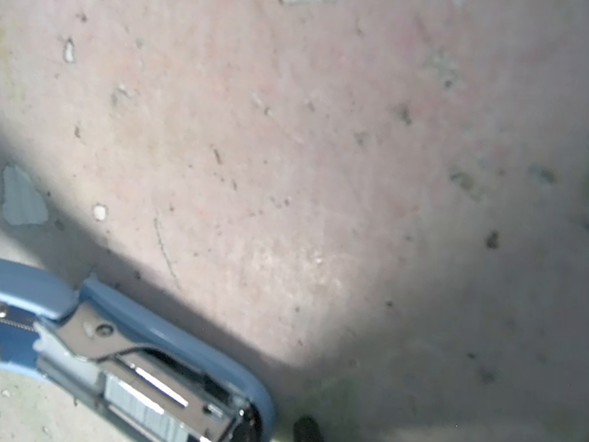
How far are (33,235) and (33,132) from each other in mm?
30

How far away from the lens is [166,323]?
102 mm

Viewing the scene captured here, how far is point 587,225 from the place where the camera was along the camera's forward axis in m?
0.06

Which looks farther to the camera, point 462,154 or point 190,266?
point 190,266

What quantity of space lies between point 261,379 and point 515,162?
0.07 metres

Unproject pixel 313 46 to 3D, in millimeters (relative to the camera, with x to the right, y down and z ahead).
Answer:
(3, -27, 70)

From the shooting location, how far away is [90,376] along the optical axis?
0.315 ft

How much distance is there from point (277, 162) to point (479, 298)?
0.04m

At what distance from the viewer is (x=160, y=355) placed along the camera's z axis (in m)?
0.10

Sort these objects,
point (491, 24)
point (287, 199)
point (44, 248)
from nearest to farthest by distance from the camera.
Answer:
point (491, 24) → point (287, 199) → point (44, 248)

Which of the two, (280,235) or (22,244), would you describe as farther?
(22,244)

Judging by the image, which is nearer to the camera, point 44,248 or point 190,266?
point 190,266

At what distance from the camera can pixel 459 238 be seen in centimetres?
7.1

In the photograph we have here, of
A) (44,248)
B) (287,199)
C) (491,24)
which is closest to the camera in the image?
(491,24)

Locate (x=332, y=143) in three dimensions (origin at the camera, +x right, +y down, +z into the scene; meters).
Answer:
(0.007, -0.013, 0.074)

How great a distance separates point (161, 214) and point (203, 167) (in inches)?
0.67

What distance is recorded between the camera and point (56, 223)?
0.369 feet

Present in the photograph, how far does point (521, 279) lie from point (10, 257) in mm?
136

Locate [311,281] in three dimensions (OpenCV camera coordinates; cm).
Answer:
(0.3, 1.1, 8.5)

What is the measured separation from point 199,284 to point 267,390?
0.03 m

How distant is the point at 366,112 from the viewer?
0.229ft

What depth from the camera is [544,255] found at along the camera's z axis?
66 mm

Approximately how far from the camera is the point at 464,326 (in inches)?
2.95
